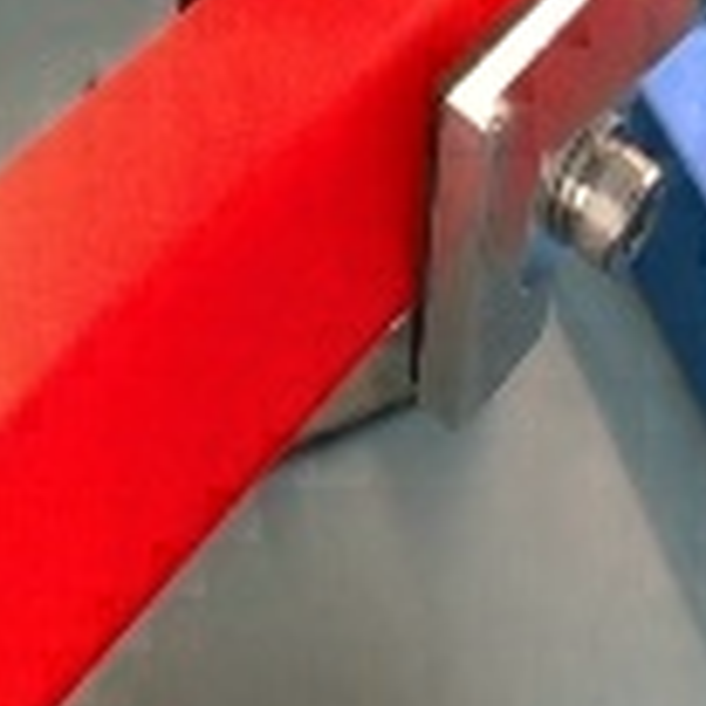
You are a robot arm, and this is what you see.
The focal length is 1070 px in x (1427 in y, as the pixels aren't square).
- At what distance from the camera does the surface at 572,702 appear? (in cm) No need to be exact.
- It's 30 cm away.
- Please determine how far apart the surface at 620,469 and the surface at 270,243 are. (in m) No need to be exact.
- Straight line: 0.24 m.
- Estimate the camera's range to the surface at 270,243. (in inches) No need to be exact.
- I'd say 5 in.
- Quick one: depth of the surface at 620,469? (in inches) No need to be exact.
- It's about 13 in away.
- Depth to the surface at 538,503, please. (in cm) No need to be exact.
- 33 cm, roughly.
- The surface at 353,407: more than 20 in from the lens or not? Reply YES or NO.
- NO
